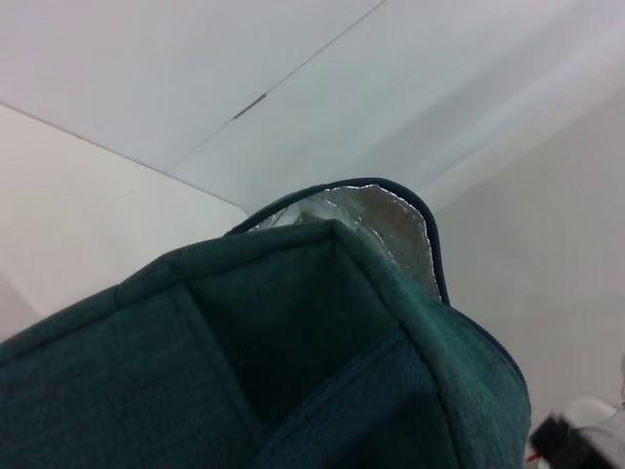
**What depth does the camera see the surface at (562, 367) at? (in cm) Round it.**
Roughly 162 cm from the viewpoint.

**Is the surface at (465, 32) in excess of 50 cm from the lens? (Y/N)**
Y.

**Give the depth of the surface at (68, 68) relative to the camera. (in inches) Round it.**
The camera is 18 in from the surface at (68, 68).

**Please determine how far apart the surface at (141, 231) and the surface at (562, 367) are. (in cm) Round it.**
About 141 cm.

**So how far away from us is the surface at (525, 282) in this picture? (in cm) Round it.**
Looks like 165 cm.

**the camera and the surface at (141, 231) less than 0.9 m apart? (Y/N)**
Y.

